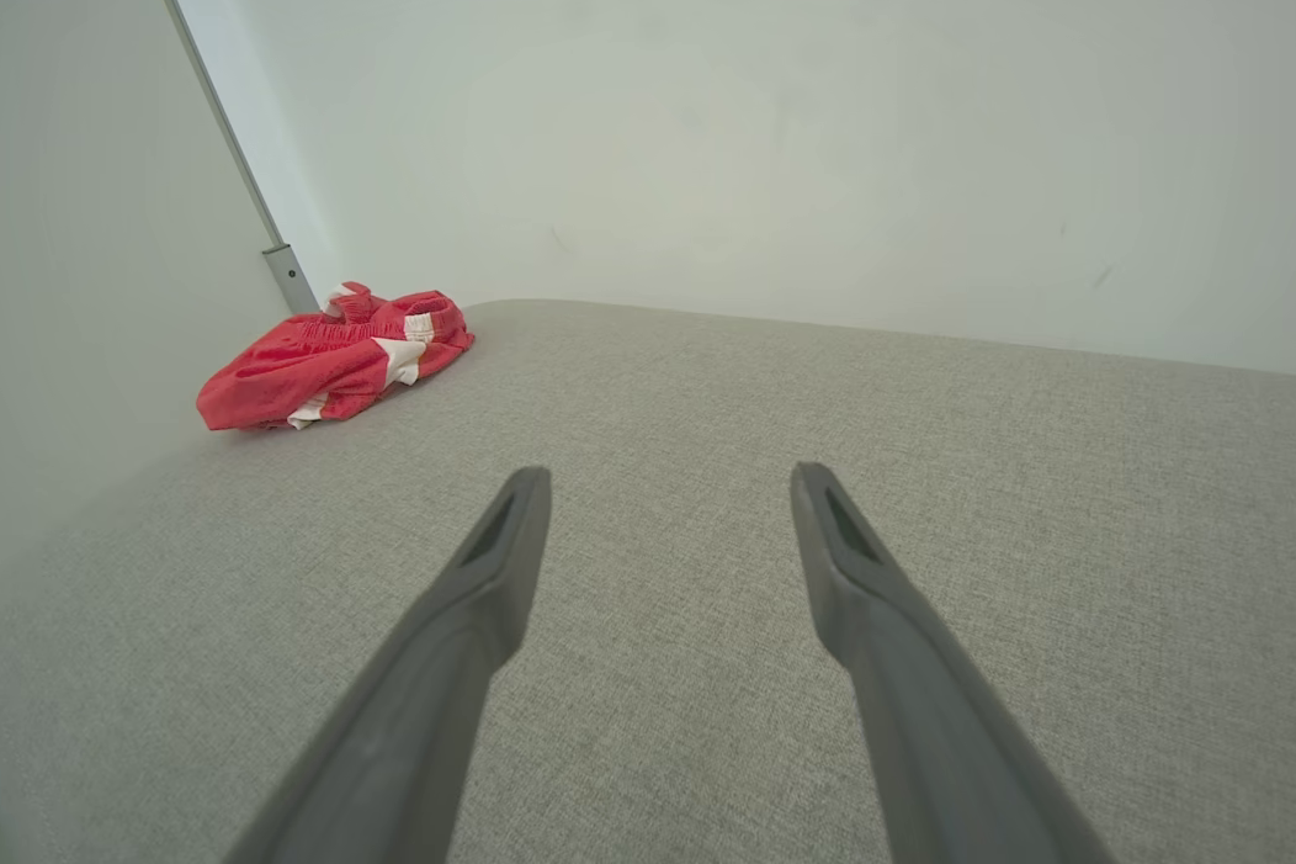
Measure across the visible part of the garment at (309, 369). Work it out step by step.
Actual size ≈ 18.9 cm
Edges: (206, 424), (448, 297)
Size in the image = sqrt((448 - 206)^2 + (424 - 297)^2) = 273 px
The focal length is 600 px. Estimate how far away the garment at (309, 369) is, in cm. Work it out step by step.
Distance = focal length * actual size / size in the image = 600 * 18.9 / 273 = 41.5 cm
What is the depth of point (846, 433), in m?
0.289
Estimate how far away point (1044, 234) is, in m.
0.466
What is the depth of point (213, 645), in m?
0.257
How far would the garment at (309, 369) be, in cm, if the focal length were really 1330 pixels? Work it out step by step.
Distance = focal length * actual size / size in the image = 1330 * 18.9 / 273 = 92.1 cm
